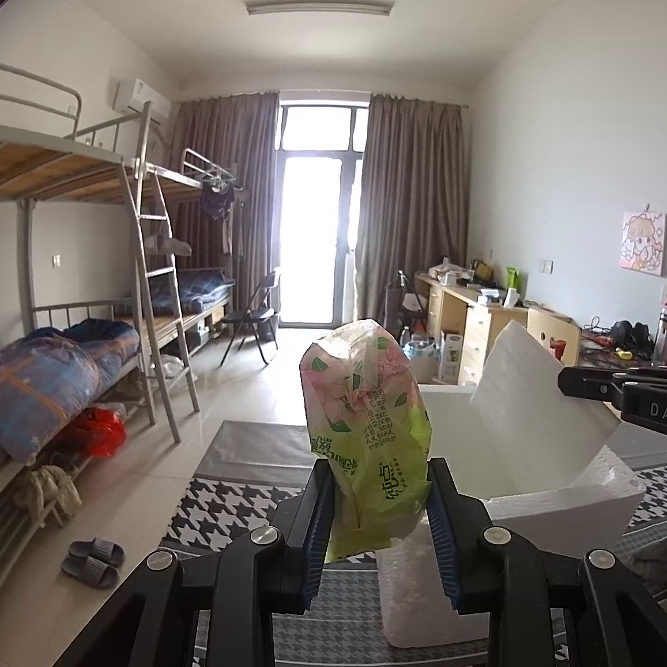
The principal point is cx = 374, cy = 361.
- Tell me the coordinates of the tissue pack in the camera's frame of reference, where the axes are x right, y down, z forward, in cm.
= -0.3, 1.1, 11.0
